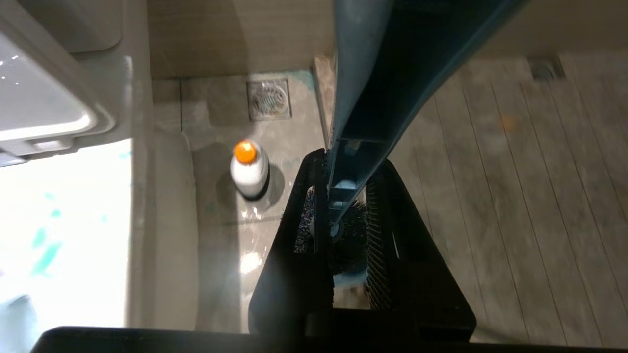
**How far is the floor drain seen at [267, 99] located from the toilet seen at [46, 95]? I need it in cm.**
Approximately 53.9 centimeters.

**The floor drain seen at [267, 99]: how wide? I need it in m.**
I'd put it at 0.096 meters.

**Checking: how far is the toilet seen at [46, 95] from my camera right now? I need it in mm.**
It's 219 millimeters away.

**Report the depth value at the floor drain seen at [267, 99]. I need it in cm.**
Depth: 73.9 centimeters.

